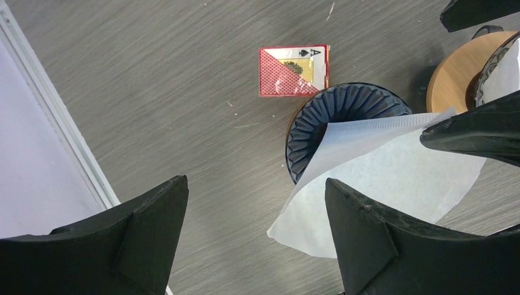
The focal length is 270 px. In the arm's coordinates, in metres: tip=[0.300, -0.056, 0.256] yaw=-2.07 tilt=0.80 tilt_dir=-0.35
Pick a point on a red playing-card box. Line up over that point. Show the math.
Red playing-card box: pixel (293, 70)
Spot straight below the gripper: (282, 147)
Gap right in the image ≈ 0.015 m
Gap up in the image ≈ 0.104 m
Image right, in the arm's axes = (cos(yaw), sin(yaw)) = (cos(-2.07), sin(-2.07)) = (-0.479, -0.878)
Image up, in the arm's axes = (-sin(yaw), cos(yaw)) = (0.878, -0.479)
Move = gap right · image right + gap up · image up = 0.015 · (-0.479, -0.878) + 0.104 · (0.878, -0.479) = (0.084, -0.063) m
Target = tip + move = (0.300, -0.056) + (0.084, -0.063) = (0.384, -0.119) m
Distance to move = √(0.084² + (-0.063)²) = 0.105 m
Lined up before the move (within 0.02 m)? 0.105 ≥ 0.02, so no
